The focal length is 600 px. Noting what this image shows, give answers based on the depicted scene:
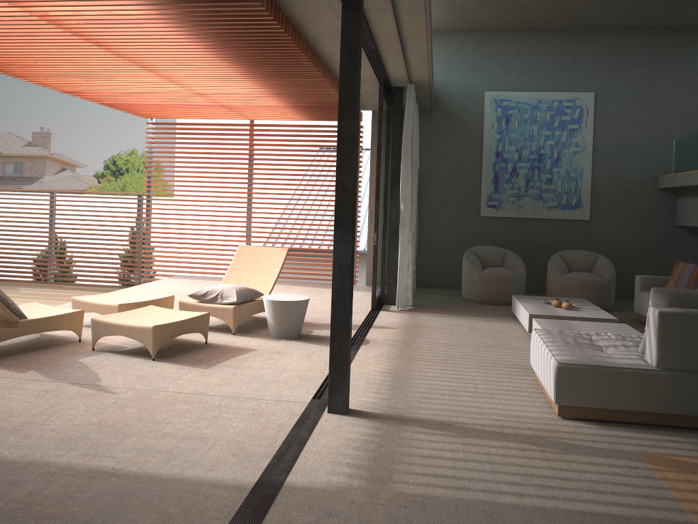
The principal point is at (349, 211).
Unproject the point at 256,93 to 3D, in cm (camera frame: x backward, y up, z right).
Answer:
(-791, 155, -121)

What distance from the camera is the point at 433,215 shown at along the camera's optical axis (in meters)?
10.1

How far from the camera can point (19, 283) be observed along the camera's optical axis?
36.4 feet

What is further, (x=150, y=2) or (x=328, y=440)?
(x=150, y=2)

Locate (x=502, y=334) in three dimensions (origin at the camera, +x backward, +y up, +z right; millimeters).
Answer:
(-6468, -1322, 1650)

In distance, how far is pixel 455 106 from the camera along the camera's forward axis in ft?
32.9

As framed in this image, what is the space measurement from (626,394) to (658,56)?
7.52m

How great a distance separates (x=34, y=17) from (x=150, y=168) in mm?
6079

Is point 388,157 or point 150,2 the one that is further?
point 388,157

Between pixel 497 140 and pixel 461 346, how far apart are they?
16.2 ft

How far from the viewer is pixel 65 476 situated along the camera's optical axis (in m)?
2.88

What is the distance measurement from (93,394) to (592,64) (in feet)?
28.7

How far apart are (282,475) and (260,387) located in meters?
1.49

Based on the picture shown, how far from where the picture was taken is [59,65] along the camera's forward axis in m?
6.64

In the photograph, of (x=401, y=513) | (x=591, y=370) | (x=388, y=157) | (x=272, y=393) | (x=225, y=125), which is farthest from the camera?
(x=225, y=125)

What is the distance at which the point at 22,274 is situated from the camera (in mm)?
15467

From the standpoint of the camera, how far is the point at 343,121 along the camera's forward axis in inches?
150

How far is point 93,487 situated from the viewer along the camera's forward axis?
2.78 metres

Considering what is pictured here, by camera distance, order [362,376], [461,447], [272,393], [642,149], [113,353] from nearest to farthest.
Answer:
[461,447] < [272,393] < [362,376] < [113,353] < [642,149]

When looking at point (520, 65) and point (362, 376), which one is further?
point (520, 65)

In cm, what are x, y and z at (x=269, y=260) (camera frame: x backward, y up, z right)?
(-702, -58, -93)

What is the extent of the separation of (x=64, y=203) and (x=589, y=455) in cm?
1989

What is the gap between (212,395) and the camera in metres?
4.16
